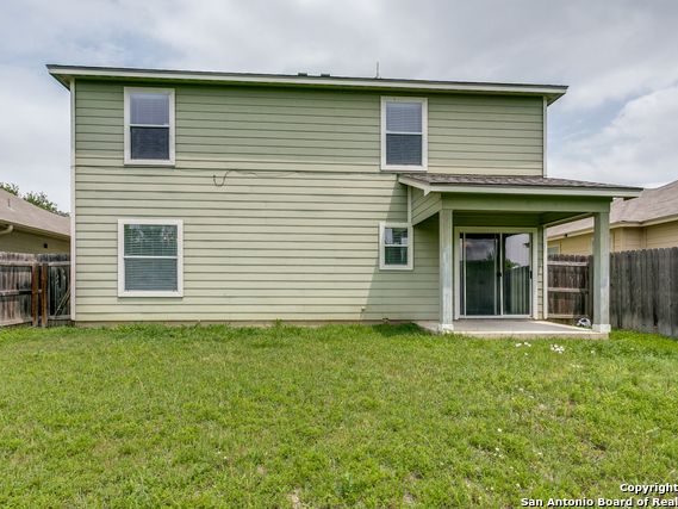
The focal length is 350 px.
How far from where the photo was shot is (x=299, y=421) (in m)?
2.87

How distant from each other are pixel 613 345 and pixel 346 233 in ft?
15.9

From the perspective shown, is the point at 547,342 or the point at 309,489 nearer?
the point at 309,489

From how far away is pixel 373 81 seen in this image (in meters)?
7.17

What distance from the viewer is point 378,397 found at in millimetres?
3362

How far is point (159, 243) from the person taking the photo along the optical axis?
23.0 ft

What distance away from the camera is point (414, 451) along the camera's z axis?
2.46 metres

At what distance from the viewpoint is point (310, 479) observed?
7.16 ft

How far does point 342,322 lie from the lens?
23.9 ft

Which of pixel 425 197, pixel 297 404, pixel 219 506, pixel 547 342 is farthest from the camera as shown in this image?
pixel 425 197

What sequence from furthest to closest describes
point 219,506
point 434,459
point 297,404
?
point 297,404, point 434,459, point 219,506

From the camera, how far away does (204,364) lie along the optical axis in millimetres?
4464

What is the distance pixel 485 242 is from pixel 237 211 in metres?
5.49

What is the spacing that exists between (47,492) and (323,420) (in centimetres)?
184

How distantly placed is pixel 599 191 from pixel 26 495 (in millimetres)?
7845

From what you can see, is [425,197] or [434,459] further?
[425,197]

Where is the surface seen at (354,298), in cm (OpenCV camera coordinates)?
(32, 93, 731)

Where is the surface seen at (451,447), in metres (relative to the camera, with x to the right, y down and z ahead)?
(0.82, 1.41, 2.54)

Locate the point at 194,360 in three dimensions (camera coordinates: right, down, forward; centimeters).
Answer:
(-194, 143, 462)

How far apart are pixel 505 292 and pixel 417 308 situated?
2150 mm

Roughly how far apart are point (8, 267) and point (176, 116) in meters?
4.46

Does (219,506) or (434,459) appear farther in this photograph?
(434,459)

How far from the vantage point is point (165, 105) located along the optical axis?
707cm
